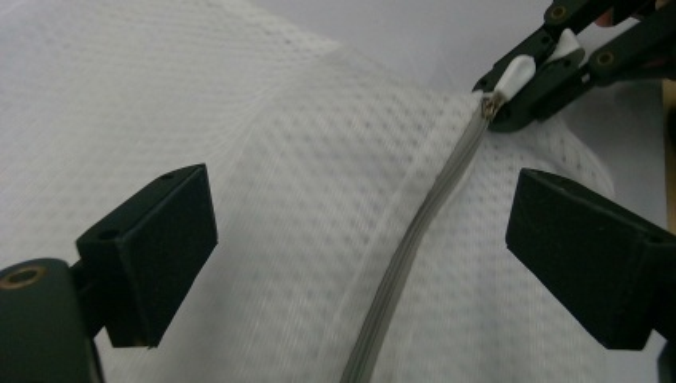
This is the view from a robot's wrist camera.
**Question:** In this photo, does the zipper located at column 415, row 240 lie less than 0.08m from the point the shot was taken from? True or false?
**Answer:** false

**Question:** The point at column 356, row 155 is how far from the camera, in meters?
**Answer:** I'd estimate 0.152m.

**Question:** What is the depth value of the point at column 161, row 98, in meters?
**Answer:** It's 0.167m away.

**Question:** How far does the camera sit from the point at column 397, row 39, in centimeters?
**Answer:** I'd estimate 20.7cm.

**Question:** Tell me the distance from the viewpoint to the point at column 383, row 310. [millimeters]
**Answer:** Roughly 135mm.

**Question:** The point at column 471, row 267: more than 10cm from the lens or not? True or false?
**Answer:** true

